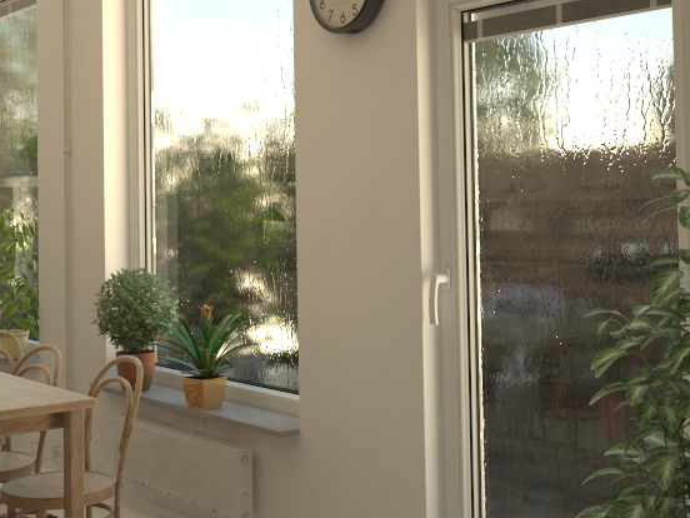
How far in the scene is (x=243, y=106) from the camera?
15.4 ft

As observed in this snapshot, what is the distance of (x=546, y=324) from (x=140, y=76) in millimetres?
2750

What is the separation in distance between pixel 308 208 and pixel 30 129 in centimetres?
295

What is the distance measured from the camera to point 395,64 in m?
3.66

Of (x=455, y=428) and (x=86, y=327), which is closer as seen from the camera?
(x=455, y=428)

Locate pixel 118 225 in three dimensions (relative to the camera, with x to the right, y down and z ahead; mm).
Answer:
(-1106, -162, 5377)

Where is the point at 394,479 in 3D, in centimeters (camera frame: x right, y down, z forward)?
(16, 73, 376)

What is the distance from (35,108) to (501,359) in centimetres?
382

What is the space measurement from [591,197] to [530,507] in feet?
3.19

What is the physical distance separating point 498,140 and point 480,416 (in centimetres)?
88

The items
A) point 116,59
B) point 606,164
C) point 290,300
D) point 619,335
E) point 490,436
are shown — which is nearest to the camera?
point 619,335

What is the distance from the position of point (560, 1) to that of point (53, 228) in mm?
3383

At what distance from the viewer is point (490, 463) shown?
358 cm

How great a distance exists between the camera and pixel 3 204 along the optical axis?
266 inches

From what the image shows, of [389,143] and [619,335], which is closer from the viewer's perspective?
[619,335]

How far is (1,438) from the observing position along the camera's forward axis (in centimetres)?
463

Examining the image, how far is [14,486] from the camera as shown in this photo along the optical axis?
3.81 metres

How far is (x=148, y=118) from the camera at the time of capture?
5321mm

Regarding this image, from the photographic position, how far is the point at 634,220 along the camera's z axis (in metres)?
3.11

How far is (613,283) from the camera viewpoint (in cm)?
318

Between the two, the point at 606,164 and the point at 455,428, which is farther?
the point at 455,428

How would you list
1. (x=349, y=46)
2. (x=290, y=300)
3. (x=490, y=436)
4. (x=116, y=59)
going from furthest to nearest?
(x=116, y=59) > (x=290, y=300) > (x=349, y=46) > (x=490, y=436)

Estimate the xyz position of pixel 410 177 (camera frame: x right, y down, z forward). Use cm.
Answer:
(21, -27, 363)
